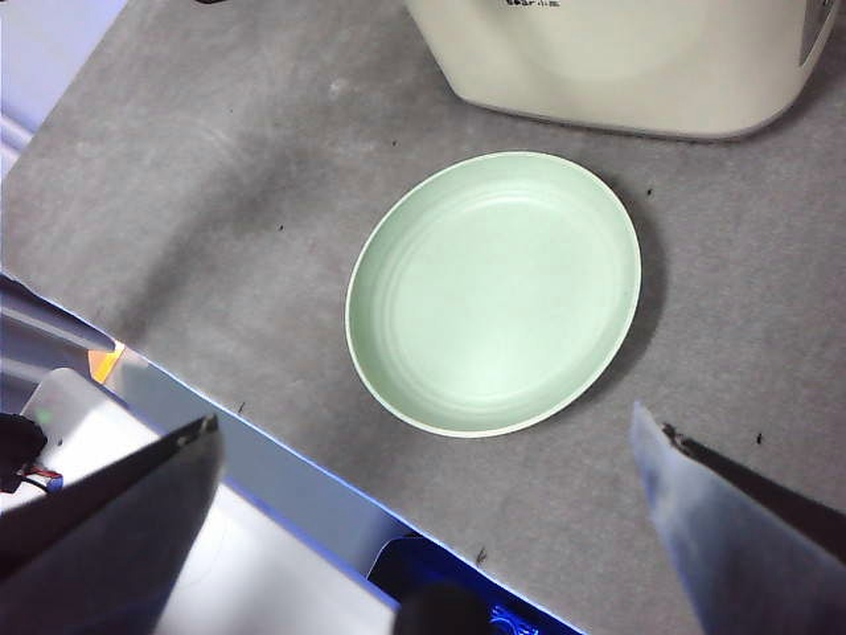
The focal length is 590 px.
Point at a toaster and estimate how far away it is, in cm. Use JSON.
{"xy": [694, 69], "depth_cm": 31.9}
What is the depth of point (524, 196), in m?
0.418
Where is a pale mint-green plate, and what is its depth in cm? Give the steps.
Position in the image: (495, 285)
Opposite edges: (383, 404), (603, 183)
Span in the image = sqrt((603 - 383)^2 + (404 - 183)^2) = 312 px
Actual span ≈ 19.8 cm
Distance = focal length * actual span / span in the image = 590 * 19.8 / 312 = 37.4 cm
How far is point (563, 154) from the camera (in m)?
0.424
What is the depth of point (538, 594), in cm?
32.3
